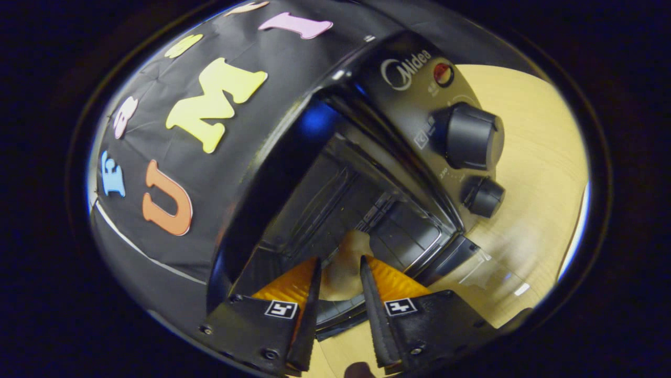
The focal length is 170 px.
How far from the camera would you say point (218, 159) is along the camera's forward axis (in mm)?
443

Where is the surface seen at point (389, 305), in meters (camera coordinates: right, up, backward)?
(0.027, -0.065, -0.064)

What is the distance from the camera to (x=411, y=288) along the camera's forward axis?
0.257 ft

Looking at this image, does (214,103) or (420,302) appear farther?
(214,103)

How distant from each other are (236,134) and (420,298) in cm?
58.6

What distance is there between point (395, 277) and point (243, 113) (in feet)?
1.905

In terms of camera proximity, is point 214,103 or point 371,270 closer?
point 371,270

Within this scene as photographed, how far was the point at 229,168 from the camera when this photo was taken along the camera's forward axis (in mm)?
466

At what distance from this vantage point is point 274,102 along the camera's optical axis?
43.0cm

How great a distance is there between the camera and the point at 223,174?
0.464 m

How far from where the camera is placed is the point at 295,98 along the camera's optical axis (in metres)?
0.441

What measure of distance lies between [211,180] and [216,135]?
175 mm

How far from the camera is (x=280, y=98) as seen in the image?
0.430 metres

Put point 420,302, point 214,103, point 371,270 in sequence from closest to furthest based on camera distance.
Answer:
1. point 420,302
2. point 371,270
3. point 214,103

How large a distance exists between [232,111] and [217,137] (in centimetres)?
10.8

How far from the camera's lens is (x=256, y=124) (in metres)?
0.444

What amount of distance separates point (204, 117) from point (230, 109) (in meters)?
0.104

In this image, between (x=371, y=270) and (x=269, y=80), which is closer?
(x=371, y=270)

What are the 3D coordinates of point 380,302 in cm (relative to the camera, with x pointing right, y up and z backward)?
(2.4, -6.6, -6.9)

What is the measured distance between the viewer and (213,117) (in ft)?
1.262

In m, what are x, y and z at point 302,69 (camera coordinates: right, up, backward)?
(-0.108, 0.465, -0.399)

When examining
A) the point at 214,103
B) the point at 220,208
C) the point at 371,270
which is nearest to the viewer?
the point at 371,270

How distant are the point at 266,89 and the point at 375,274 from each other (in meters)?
0.587
